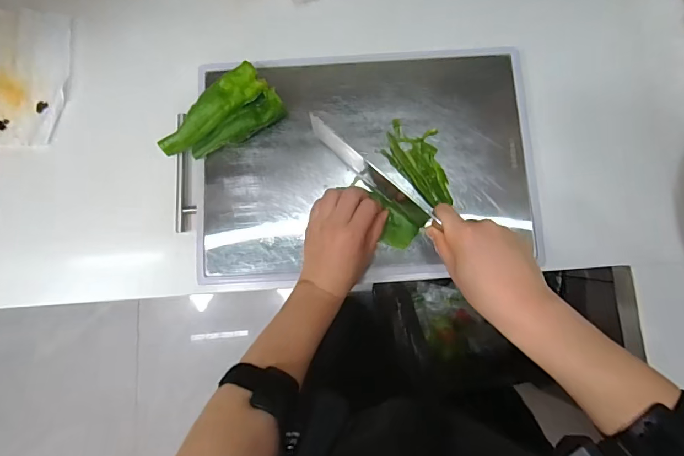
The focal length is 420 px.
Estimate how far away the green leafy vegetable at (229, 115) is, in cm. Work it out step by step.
Opposite edges: (161, 150), (270, 86)
Actual size ≈ 15.4 cm
Size in the image = sqrt((270 - 161)^2 + (150 - 86)^2) = 126 px
Distance from the camera = focal length * actual size / size in the image = 420 * 15.4 / 126 = 51.3 cm
